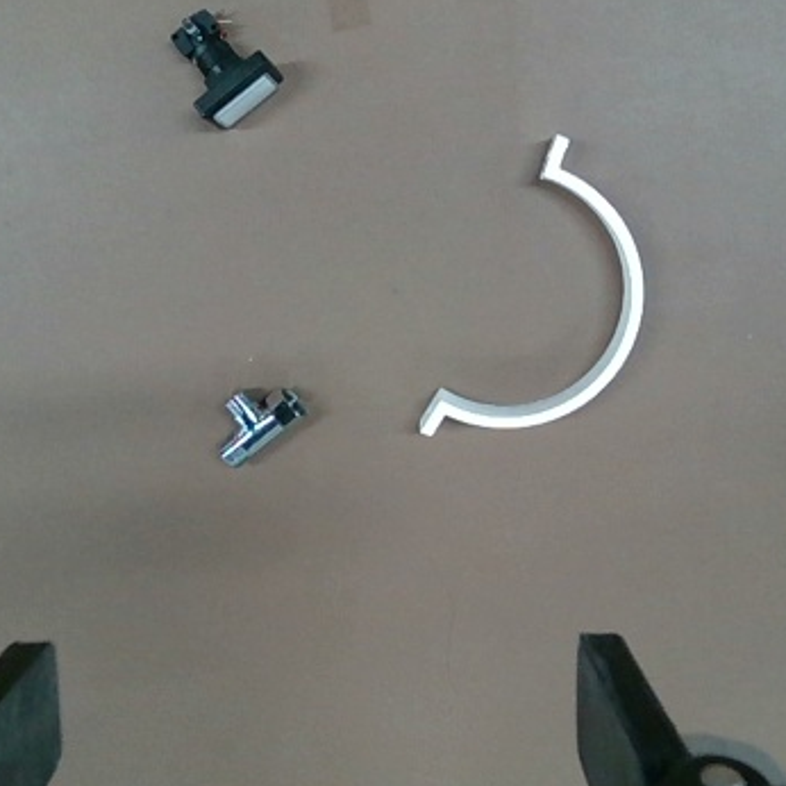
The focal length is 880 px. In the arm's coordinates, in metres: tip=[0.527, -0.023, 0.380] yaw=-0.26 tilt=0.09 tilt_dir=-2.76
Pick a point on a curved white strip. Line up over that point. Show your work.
Curved white strip: at (448, 405)
Spot straight below the gripper: (408, 335)
Error right in the image ≈ 0.024 m
Error up in the image ≈ -0.040 m
Image right, in the arm's axes = (cos(yaw), sin(yaw)) = (cos(-0.26), sin(-0.26)) = (0.966, -0.257)
Image up, in the arm's axes = (-sin(yaw), cos(yaw)) = (0.257, 0.966)
Move = error right * image right + error up * image up = 0.024 * (0.966, -0.257) + (-0.040) * (0.257, 0.966) = (0.013, -0.045) m
Target = tip + move = (0.527, -0.023) + (0.013, -0.045) = (0.540, -0.068) m
Length of the move = sqrt(0.013^2 + (-0.045)^2) = 0.047 m
Lined up already (within 0.02 m)? 0.047 >= 0.02, so no
